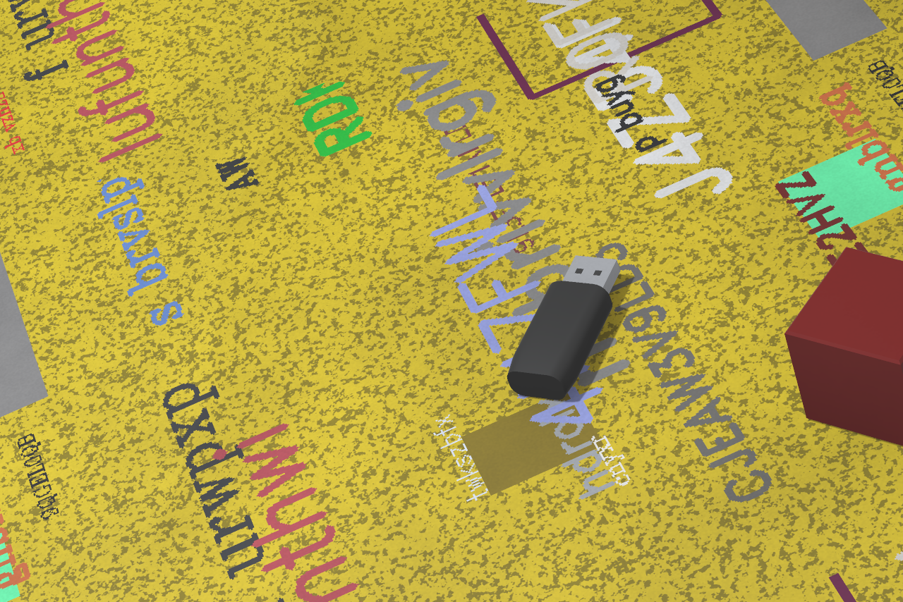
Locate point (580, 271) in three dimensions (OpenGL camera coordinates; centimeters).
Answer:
(3.4, 0.8, -72.1)

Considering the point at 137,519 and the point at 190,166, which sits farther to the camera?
the point at 190,166

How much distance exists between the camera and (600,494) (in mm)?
673

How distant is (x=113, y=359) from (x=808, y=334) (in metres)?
0.206

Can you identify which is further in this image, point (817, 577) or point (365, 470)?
point (365, 470)

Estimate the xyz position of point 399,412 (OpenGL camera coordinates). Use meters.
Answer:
(-0.013, -0.029, -0.712)

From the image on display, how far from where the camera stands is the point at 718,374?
2.268 ft

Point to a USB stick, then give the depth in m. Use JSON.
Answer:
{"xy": [564, 330], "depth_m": 0.703}

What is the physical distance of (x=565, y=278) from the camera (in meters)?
0.721

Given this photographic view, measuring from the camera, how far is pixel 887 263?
0.659 meters

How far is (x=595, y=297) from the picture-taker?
70.9 centimetres

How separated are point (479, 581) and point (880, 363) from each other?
0.109 meters

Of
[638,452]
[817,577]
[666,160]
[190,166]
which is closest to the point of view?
[817,577]

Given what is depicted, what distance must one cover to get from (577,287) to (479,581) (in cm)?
9.0

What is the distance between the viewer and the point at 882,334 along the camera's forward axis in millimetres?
643

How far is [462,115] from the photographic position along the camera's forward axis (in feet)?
2.601

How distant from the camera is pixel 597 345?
711mm
